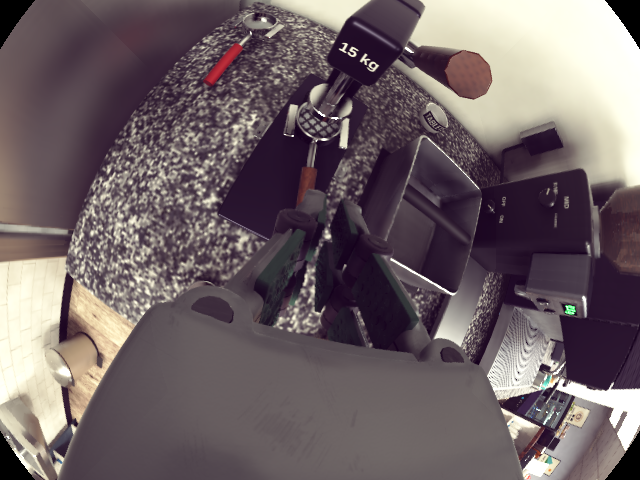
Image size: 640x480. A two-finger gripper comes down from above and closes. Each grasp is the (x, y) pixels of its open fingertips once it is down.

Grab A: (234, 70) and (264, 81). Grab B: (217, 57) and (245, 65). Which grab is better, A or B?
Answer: B

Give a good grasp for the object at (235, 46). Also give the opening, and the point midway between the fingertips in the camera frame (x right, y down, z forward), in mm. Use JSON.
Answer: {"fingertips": [[231, 41], [256, 47]], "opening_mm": 54, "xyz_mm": [-143, -365, 289]}

